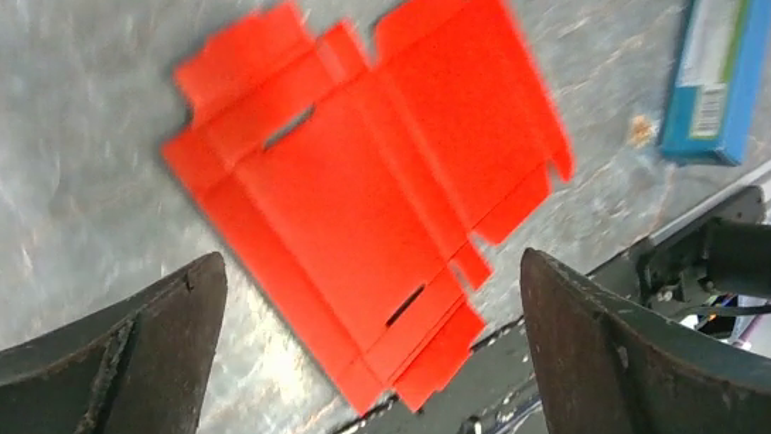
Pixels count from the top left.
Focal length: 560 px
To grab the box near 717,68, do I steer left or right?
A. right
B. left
A. right
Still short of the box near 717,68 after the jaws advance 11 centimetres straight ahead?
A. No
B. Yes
B. Yes
